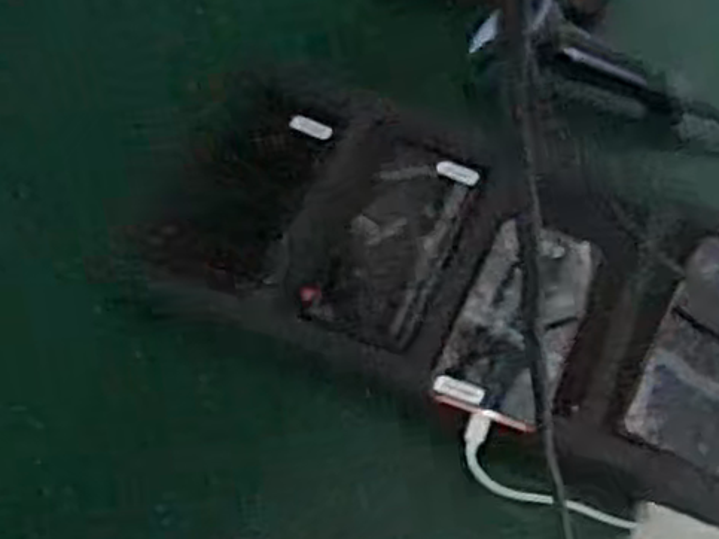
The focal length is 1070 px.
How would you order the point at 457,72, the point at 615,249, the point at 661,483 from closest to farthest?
the point at 661,483
the point at 615,249
the point at 457,72

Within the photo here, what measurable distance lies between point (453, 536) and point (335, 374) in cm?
13.7

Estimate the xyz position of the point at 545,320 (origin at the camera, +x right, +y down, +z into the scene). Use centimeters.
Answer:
(12.9, 3.6, 73.2)

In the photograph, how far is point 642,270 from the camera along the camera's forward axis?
73.5 centimetres

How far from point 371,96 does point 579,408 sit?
0.300 m

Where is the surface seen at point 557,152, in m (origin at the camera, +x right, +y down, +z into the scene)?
(0.147, -0.086, 0.789)

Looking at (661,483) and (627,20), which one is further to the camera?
(627,20)

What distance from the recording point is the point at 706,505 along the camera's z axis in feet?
2.195

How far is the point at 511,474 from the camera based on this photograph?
678 mm

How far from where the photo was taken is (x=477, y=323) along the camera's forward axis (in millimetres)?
738

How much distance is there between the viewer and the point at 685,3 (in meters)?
0.882

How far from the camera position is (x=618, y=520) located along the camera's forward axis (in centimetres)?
66.6

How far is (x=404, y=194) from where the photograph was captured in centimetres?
79.1

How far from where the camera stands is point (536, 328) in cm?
73.1

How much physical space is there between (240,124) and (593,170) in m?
0.271

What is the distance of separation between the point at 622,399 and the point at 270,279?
0.254 meters

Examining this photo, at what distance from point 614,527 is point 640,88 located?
13.68 inches

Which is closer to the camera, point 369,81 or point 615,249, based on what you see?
point 615,249

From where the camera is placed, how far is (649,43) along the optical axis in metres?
0.853

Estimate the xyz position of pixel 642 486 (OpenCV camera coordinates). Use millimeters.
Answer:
(183, 140, 677)

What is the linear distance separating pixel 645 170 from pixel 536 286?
12.3 centimetres

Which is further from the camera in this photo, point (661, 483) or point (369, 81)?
point (369, 81)

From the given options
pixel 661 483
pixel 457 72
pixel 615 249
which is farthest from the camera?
pixel 457 72
